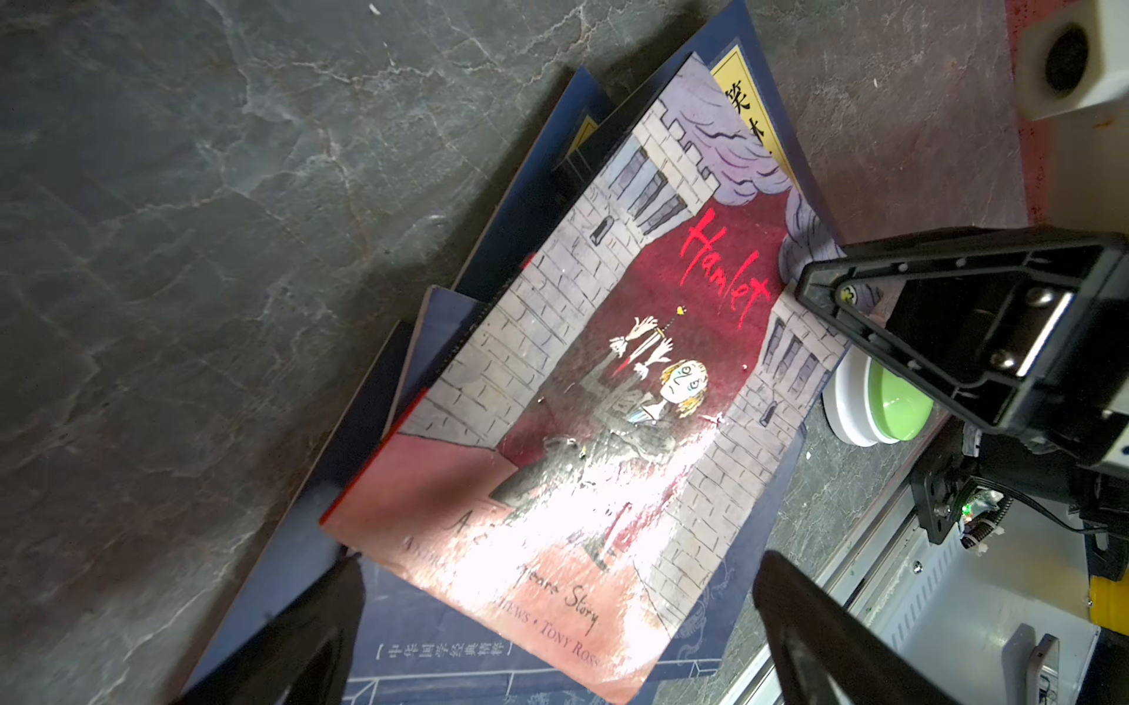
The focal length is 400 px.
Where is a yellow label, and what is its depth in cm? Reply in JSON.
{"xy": [731, 71], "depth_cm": 19.1}
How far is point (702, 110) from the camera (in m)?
0.154
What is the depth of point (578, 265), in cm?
13.9
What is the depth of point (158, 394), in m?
0.117
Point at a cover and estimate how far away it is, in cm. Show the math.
Pixel: (562, 488)
Edge pixels: (471, 615), (802, 196)
Span in pixels = √((802 − 471)² + (615 − 196)²) = 534 px
True span ≈ 20.1 cm
Distance = focal length × true span / span in pixels = 400 × 20.1 / 534 = 15.1 cm
